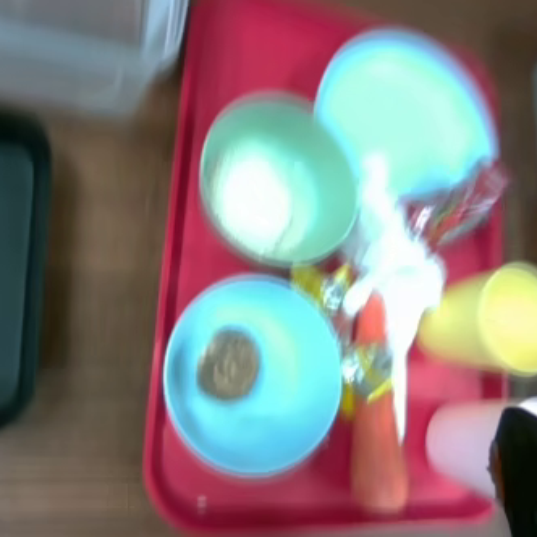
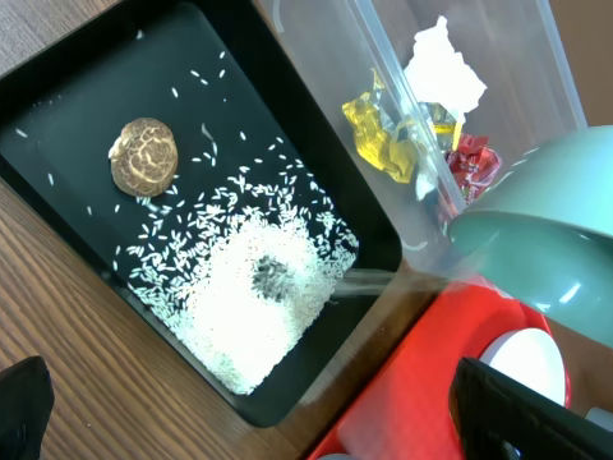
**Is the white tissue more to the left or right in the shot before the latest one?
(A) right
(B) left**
(A) right

